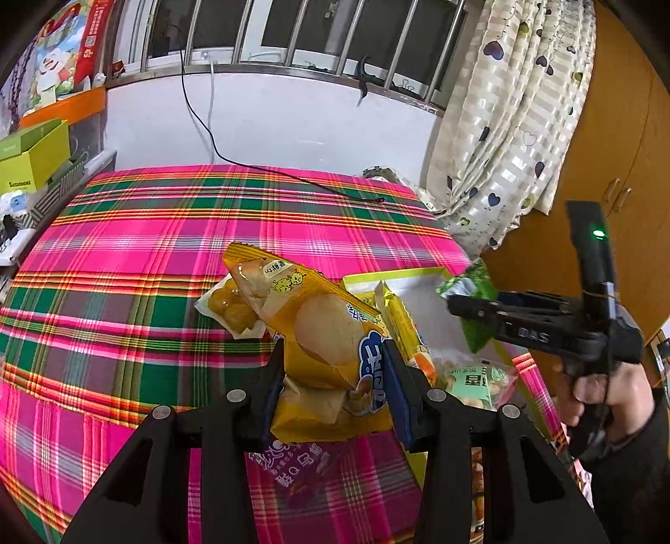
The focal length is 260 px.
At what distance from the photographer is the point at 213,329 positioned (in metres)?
0.22

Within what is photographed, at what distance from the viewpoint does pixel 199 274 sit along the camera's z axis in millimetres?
256

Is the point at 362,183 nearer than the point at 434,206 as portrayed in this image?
Yes

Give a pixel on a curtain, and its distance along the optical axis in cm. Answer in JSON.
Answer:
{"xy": [502, 138], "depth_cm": 57.0}

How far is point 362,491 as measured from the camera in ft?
0.48

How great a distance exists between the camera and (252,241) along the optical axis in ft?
1.03

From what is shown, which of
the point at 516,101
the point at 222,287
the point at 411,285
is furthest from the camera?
the point at 516,101

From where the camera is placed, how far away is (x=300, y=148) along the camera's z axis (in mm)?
661

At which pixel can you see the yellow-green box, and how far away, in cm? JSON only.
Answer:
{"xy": [391, 275], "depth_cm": 28.1}

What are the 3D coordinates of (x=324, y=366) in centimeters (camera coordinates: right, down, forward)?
(-0.3, 3.1, 9.0)

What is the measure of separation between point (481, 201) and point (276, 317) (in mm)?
887

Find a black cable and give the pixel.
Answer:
(322, 187)

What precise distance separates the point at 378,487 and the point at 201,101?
32.46 inches

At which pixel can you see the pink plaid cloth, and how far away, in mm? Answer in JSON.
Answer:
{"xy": [167, 258], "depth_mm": 258}

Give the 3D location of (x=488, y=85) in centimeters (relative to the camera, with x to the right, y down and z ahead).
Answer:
(44.1, -55.5, 46.9)

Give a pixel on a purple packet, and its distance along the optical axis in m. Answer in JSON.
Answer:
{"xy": [300, 468], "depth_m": 0.130}

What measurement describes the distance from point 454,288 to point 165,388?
26.6cm

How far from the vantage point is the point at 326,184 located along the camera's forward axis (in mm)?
484

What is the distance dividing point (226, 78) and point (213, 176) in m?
0.34

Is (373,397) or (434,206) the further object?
(434,206)

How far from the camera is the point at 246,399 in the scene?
0.07m

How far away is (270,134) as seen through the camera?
0.61 metres

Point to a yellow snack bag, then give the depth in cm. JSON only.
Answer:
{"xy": [318, 331], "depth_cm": 9.5}
